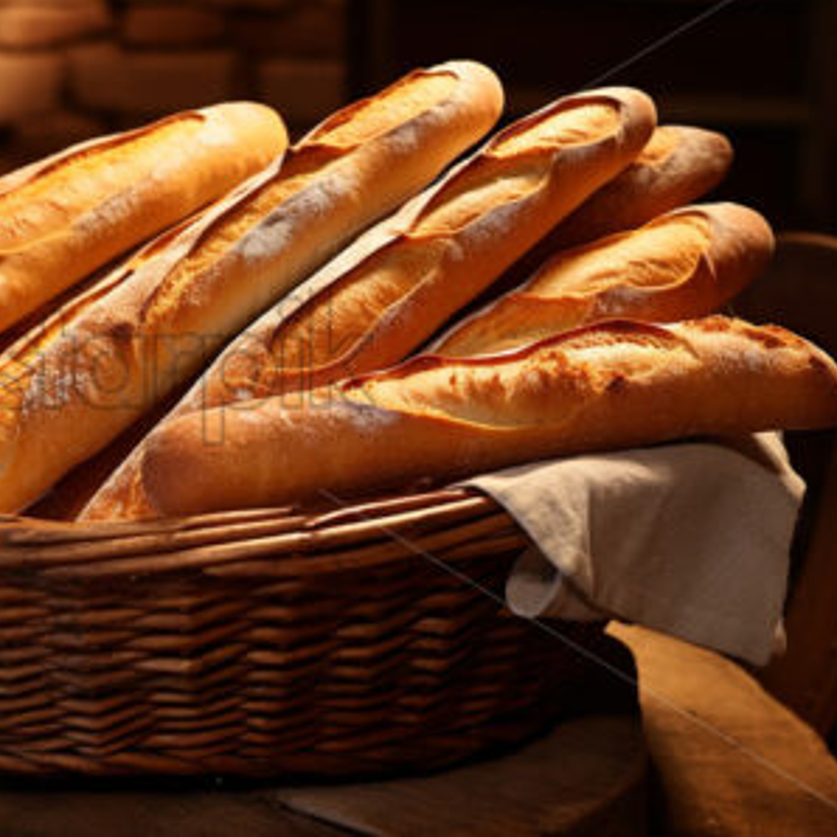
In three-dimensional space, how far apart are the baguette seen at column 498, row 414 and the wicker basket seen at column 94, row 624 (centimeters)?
21.0 cm

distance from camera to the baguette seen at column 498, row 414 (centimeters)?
94.9 cm

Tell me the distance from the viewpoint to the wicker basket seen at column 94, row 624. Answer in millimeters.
877 mm

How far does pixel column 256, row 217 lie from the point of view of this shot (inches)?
44.3 in

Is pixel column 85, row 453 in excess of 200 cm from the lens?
No

